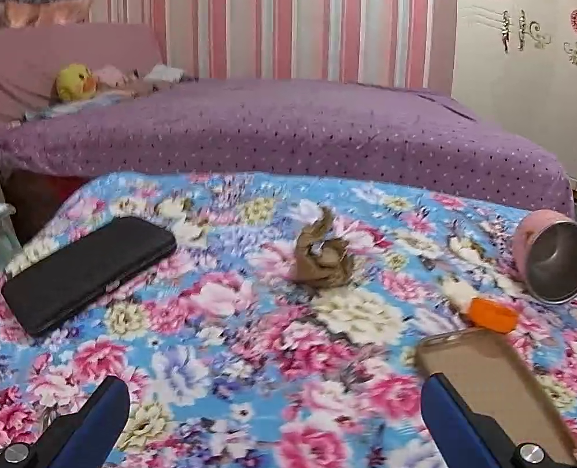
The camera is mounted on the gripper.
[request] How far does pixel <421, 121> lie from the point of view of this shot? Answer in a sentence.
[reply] Relative to the camera, pixel <421, 121> sits at a depth of 103.3 centimeters.
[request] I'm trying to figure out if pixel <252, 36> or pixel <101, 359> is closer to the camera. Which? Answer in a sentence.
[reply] Out of pixel <252, 36> and pixel <101, 359>, closest to the camera is pixel <101, 359>.
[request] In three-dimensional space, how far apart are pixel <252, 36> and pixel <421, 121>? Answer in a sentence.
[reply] Pixel <421, 121> lies at a distance from pixel <252, 36> of about 208.6 centimeters.
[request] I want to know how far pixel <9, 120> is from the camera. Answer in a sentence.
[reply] The distance between the lens and pixel <9, 120> is 120.3 centimeters.
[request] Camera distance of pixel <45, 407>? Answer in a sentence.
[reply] From where the picture was taken, pixel <45, 407> is about 15.4 centimeters away.
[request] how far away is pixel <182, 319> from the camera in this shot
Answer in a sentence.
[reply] Pixel <182, 319> sits 23.0 centimeters from the camera.
